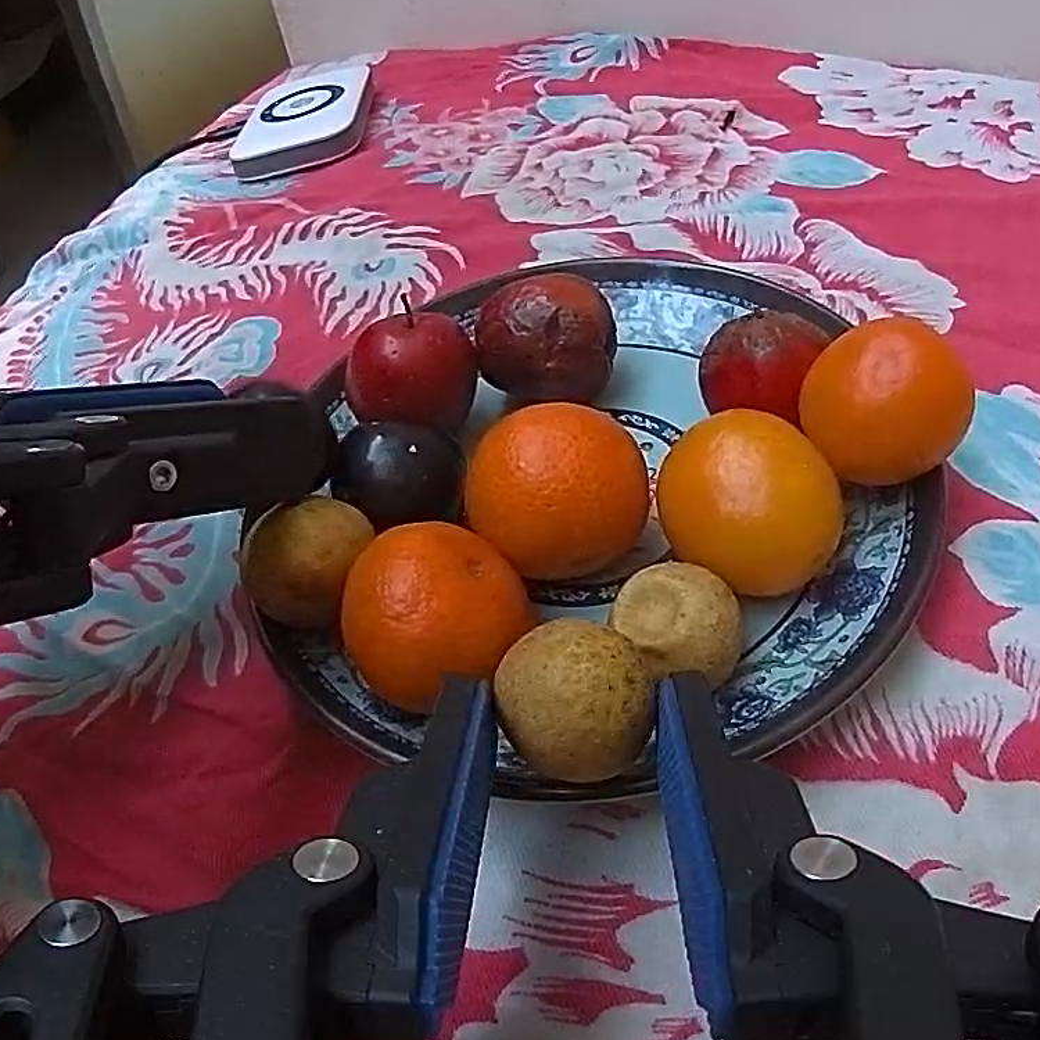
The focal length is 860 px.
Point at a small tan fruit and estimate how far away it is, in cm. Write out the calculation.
Position in the image: (674, 613)
Edge pixels: (611, 609), (741, 632)
Apparent size = √((741 - 611)² + (632 - 609)²) = 132 px
Real size ≈ 2.2 cm
Distance from the camera = focal length · real size / apparent size = 860 · 2.2 / 132 = 14.3 cm
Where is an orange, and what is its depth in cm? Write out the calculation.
Position in the image: (743, 488)
Edge pixels: (670, 453), (834, 549)
Apparent size = √((834 - 670)² + (549 - 453)²) = 190 px
Real size ≈ 3.4 cm
Distance from the camera = focal length · real size / apparent size = 860 · 3.4 / 190 = 15.4 cm
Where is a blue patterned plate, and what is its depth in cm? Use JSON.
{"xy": [813, 645], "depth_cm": 14.8}
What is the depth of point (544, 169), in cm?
30.9
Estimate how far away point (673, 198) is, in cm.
28.1
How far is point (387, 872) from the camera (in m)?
0.08
